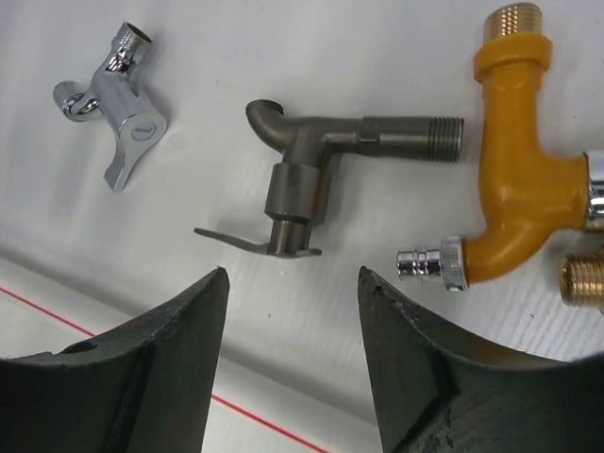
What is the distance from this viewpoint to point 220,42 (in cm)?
21.5

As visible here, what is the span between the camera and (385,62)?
0.177 meters

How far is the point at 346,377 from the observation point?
18.5cm

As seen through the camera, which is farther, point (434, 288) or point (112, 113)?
point (112, 113)

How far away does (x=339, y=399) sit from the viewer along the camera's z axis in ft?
0.609

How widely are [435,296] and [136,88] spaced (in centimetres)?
20.7

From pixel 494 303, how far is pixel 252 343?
125mm

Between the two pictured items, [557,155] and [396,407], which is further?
[557,155]

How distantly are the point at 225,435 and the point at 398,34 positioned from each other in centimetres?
23.5

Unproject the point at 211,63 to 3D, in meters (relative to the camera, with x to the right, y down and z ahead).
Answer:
(-0.053, -0.098, 0.218)

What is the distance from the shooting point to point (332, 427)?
0.169 meters

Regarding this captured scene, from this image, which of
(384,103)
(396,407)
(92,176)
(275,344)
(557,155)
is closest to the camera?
(396,407)

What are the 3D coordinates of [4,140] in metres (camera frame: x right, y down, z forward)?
(-0.245, -0.074, 0.301)

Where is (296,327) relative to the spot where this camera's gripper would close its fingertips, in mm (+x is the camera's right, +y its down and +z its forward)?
(1, 32, 47)

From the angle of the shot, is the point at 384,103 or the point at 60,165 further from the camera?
the point at 60,165

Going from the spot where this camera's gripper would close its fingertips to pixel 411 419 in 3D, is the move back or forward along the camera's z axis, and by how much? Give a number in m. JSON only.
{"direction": "back", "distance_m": 0.066}

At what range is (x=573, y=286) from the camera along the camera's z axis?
0.432 feet

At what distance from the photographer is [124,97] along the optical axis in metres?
0.215

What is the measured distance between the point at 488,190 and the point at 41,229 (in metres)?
0.307

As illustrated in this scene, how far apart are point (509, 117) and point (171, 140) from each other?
0.607 feet

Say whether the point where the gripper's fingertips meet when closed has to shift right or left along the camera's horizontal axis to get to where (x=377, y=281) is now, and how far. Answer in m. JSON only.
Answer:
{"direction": "right", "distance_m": 0.030}

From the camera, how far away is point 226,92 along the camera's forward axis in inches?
8.41

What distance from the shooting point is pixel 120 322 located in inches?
9.02

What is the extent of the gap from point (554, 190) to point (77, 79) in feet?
0.986

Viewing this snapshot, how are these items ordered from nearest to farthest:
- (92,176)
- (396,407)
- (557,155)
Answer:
(396,407) < (557,155) < (92,176)

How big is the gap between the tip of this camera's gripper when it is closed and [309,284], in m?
0.046

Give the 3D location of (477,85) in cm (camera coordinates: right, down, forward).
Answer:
(7.7, -6.3, 16.1)
